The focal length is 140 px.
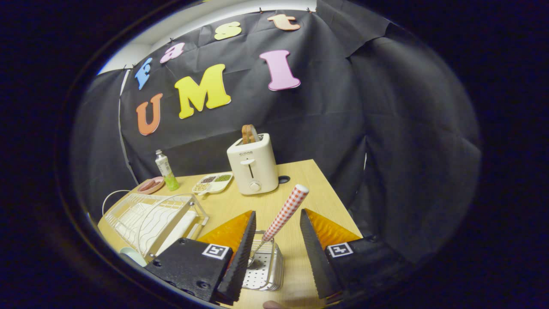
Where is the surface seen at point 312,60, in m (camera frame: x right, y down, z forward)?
(0.196, -0.648, 0.581)

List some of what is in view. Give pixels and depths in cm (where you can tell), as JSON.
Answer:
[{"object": "wooden table", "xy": [309, 180], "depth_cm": 47.4}, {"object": "small perforated metal basket", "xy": [266, 268]}, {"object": "spoon", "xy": [285, 212], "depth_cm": 11.7}, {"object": "pale plate", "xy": [133, 256]}, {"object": "white toaster", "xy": [253, 169], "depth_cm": 38.4}, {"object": "small green bottle", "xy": [166, 171], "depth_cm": 46.9}]

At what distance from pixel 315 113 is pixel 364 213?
83.9cm

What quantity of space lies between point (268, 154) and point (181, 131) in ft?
2.098

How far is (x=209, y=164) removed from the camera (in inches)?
29.05

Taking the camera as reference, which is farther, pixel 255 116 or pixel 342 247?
pixel 255 116

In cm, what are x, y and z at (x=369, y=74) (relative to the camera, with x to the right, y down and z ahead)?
(46.2, -48.5, 44.5)

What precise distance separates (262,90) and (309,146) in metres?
0.428

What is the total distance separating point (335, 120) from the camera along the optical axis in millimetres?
704

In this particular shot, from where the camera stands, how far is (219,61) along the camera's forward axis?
0.551 meters

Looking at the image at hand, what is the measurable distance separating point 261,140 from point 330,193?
0.296 metres

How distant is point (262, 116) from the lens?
684mm

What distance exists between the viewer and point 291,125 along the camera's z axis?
709mm

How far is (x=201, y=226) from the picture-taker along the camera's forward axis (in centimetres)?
26.4

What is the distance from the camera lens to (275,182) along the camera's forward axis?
427 mm

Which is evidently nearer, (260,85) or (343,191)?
(260,85)

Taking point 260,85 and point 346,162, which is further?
point 346,162

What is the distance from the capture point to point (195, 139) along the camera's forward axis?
0.688 metres
